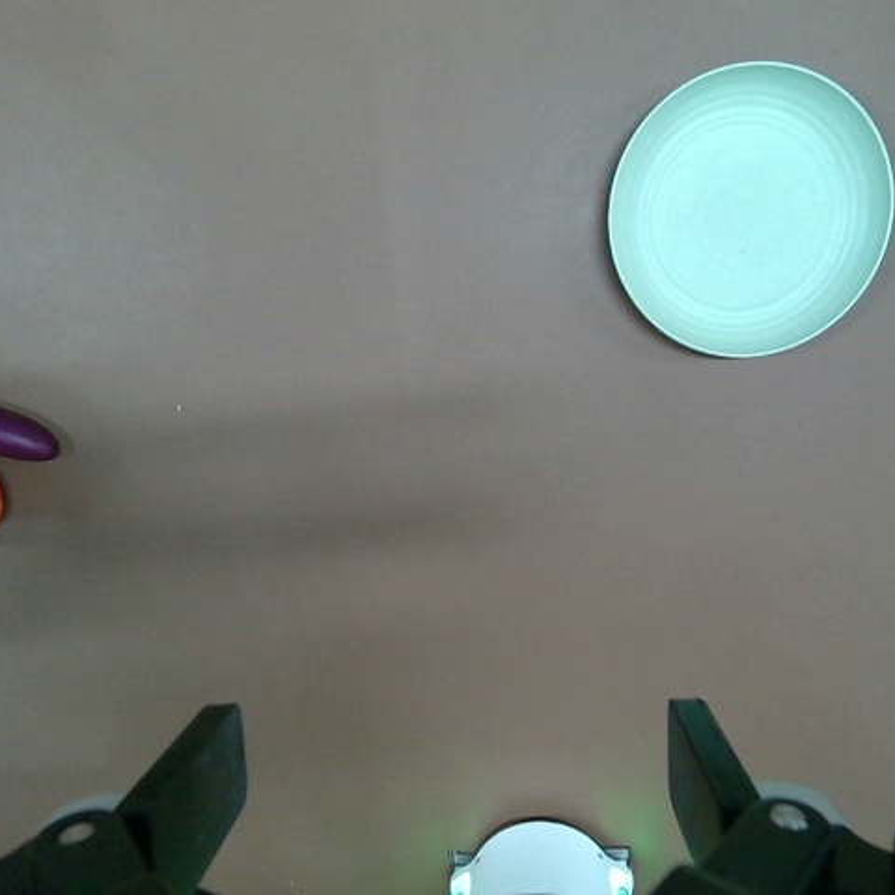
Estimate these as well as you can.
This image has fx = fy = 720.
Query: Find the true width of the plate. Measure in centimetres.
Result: Approximately 22.4 cm.
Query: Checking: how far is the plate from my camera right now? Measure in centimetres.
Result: Approximately 58.1 cm.
